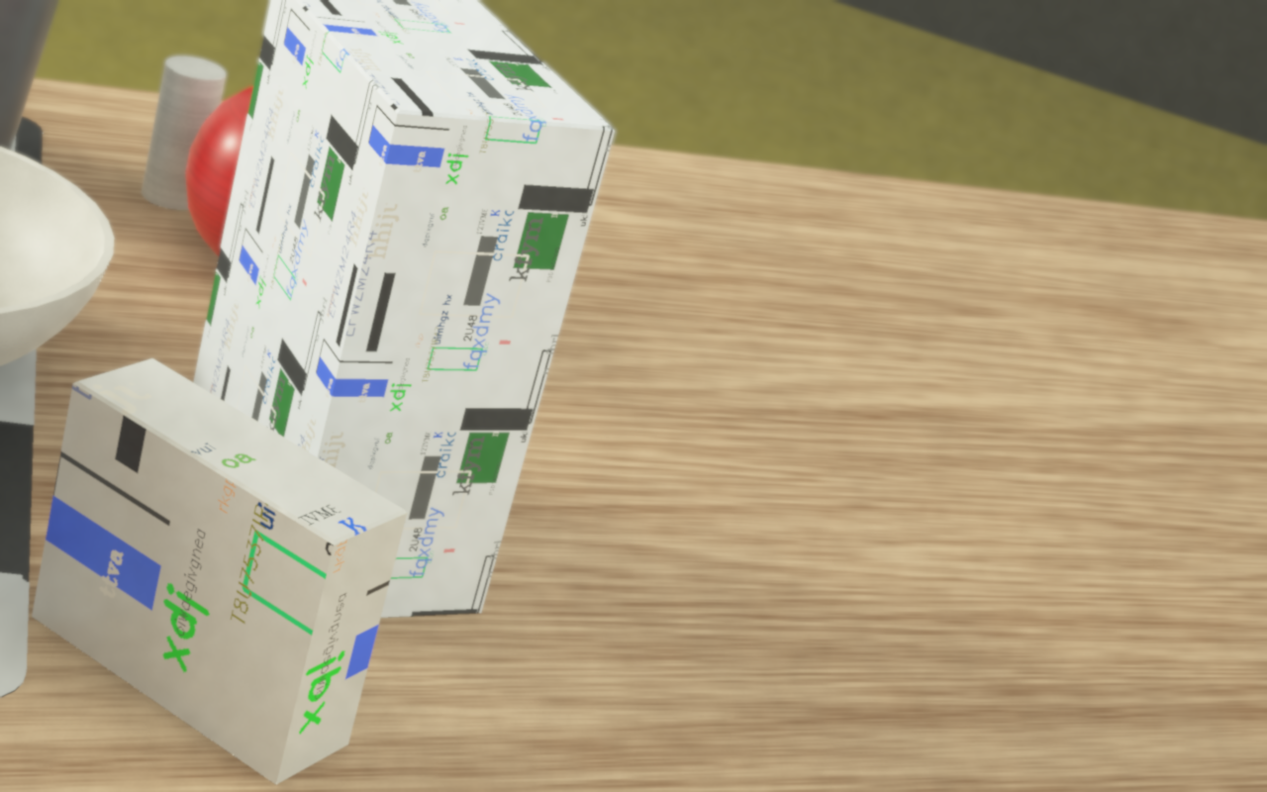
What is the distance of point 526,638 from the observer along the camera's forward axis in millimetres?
656

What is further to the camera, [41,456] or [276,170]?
[41,456]

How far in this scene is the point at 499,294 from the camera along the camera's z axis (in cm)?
60.5

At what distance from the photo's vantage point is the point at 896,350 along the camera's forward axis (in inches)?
36.47

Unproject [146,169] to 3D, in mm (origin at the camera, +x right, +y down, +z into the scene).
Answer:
(-186, -87, 859)

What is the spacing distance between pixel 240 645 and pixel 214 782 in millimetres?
35

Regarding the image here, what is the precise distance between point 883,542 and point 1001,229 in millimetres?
369

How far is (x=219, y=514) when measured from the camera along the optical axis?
55.1 cm

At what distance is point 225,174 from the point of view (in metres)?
0.787

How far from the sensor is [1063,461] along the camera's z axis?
2.858 ft

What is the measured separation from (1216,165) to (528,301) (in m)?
3.184

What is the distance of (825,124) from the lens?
10.712 feet

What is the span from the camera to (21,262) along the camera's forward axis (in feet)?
2.438

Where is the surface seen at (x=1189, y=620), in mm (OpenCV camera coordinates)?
(193, 78, 779)

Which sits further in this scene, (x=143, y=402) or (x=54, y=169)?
(x=54, y=169)

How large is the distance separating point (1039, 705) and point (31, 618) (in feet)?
1.007

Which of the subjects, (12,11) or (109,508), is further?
(12,11)
